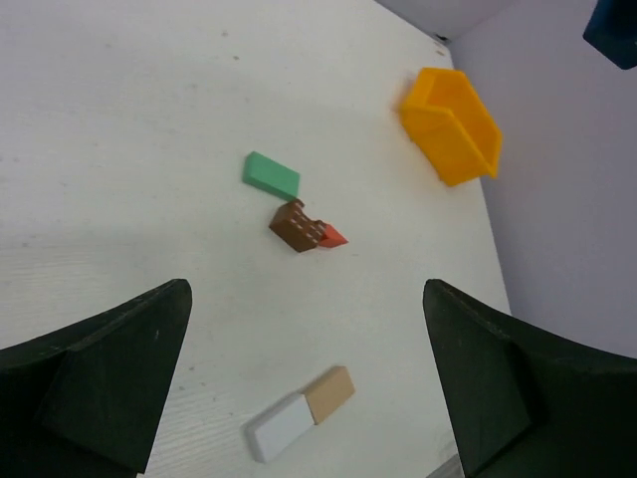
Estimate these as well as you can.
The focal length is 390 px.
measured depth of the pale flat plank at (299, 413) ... 35.7 centimetres.
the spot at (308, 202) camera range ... 44.2 centimetres.
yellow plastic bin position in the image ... (453, 124)
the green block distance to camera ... 39.2 centimetres.
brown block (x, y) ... (298, 226)
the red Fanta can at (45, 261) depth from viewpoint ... Can't see any red Fanta can.
